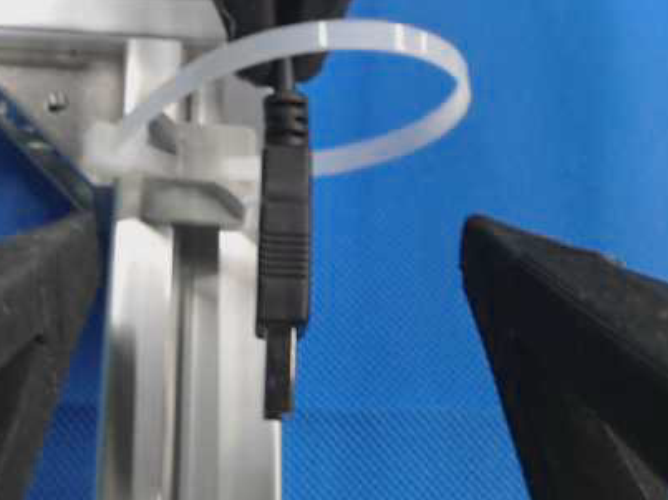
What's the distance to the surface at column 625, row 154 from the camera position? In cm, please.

24.4 centimetres

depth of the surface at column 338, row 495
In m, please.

0.199 metres

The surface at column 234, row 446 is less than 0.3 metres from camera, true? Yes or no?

Yes

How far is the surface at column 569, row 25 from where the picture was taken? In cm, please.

25.8 centimetres

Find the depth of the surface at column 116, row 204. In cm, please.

18.9 centimetres

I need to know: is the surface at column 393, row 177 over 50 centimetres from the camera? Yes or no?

No

